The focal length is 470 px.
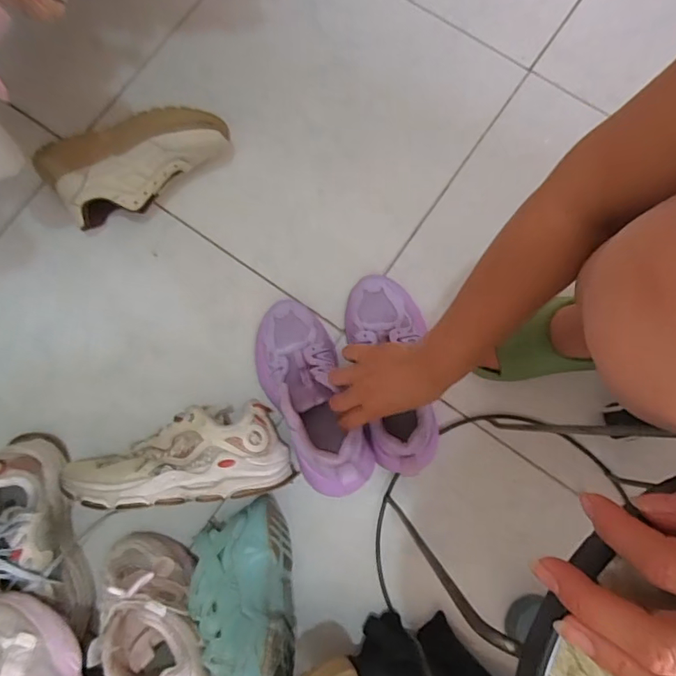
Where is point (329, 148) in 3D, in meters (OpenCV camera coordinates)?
(-0.013, -0.277, 0.691)

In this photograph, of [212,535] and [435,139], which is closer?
[212,535]

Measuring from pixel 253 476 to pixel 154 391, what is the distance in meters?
0.209

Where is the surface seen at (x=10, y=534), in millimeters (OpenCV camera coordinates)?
(-355, 214, 514)

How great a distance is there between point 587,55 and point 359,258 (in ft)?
1.512

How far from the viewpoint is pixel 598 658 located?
7.66 inches

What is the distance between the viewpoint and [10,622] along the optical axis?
0.490 metres

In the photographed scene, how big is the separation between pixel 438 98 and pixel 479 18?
15.7 centimetres

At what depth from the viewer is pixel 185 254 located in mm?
675

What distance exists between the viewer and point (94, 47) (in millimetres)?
727

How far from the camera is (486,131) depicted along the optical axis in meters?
0.690

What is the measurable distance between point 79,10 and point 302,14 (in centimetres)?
32.9

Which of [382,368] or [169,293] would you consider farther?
[169,293]

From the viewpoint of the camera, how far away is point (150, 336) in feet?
2.195

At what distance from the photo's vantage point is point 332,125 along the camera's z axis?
69.5 centimetres

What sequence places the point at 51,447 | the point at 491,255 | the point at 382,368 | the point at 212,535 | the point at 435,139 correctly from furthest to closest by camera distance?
the point at 435,139 → the point at 51,447 → the point at 212,535 → the point at 382,368 → the point at 491,255

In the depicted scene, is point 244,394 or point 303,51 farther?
point 303,51

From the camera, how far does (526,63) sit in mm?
713

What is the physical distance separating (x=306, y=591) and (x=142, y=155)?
0.599 meters

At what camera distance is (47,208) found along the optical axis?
0.672m

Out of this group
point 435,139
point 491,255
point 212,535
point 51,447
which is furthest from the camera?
point 435,139

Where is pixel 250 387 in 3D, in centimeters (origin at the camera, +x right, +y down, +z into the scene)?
(-11.9, 6.8, 64.6)

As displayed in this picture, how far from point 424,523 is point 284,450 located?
204 millimetres
